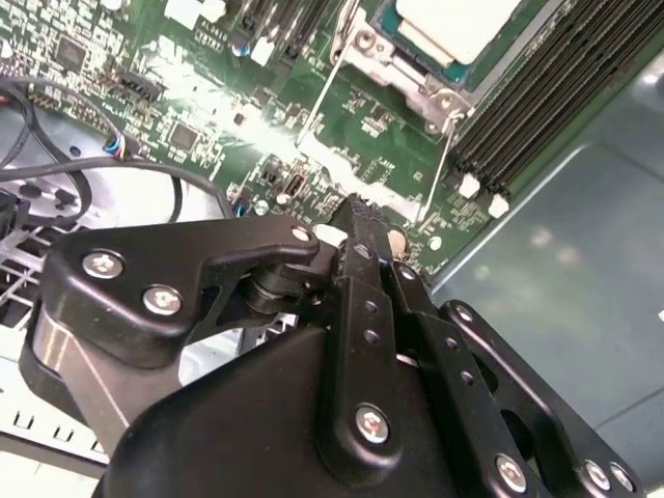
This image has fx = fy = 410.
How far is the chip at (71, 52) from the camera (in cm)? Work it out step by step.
True size ≈ 1.3 cm
Endpoints: (66, 69), (75, 42)
Size in pixels = √((75 − 66)² + (69 − 42)²) = 28 px
Distance from the camera = focal length × true size / size in pixels = 410 × 1.3 / 28 = 19.0 cm
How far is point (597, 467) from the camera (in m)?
0.08
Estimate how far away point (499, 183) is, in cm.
21.2
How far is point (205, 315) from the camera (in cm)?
9.4
